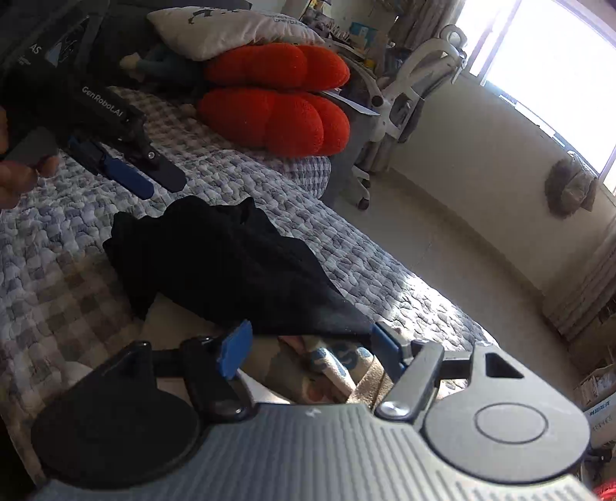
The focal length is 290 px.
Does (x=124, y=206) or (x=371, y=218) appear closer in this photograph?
(x=124, y=206)

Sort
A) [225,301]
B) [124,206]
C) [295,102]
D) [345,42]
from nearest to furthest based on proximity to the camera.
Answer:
[225,301] < [124,206] < [295,102] < [345,42]

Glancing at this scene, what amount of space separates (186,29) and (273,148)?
0.378 m

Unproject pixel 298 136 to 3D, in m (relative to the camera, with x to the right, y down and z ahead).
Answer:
(-0.024, -0.223, 0.504)

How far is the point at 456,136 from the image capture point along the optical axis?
1.776 meters

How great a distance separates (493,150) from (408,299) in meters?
1.941

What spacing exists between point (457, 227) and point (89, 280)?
2.201 m

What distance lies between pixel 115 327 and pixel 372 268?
0.303 metres

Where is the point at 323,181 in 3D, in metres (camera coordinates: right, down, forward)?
(0.033, -0.196, 0.742)

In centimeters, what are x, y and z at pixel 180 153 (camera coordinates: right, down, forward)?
(-21.7, -16.9, 42.1)

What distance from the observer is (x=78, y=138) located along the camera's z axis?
155 millimetres

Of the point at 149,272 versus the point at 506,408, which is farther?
the point at 149,272

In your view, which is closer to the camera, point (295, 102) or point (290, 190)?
point (290, 190)

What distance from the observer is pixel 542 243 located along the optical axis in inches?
62.98

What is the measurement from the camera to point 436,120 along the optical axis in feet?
5.956

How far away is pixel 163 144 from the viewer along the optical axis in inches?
16.93

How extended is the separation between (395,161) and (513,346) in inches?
62.32

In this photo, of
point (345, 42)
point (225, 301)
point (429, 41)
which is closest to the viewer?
point (225, 301)

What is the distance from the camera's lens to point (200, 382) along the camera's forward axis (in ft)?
0.214

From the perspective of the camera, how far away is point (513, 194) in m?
1.655

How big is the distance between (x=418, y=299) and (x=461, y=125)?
194.8cm

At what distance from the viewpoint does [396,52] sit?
1.093 meters

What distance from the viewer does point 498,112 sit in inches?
60.38
